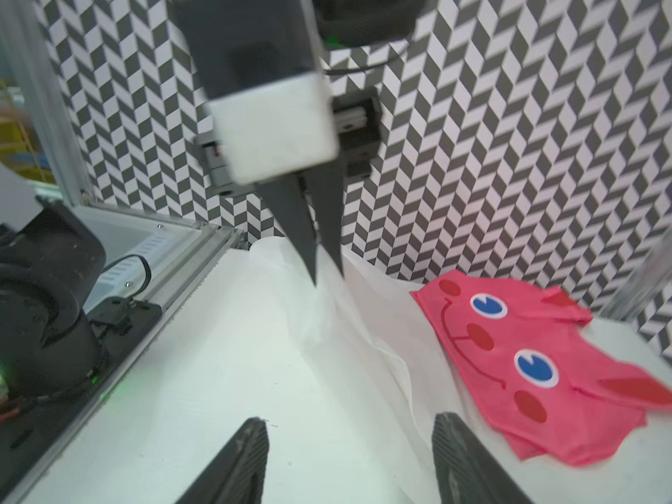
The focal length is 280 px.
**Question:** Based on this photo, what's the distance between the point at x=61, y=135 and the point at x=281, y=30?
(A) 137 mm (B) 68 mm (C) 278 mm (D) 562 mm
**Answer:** (D) 562 mm

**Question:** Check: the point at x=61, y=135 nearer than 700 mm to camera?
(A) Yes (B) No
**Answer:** (A) Yes

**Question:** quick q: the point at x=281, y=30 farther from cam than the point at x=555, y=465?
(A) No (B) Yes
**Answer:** (A) No

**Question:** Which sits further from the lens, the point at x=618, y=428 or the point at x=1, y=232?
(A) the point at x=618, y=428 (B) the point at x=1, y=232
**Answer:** (A) the point at x=618, y=428

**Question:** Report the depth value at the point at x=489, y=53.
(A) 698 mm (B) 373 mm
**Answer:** (B) 373 mm

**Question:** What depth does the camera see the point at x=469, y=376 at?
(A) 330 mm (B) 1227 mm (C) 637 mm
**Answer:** (A) 330 mm

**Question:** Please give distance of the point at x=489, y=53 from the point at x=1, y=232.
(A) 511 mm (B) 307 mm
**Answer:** (A) 511 mm

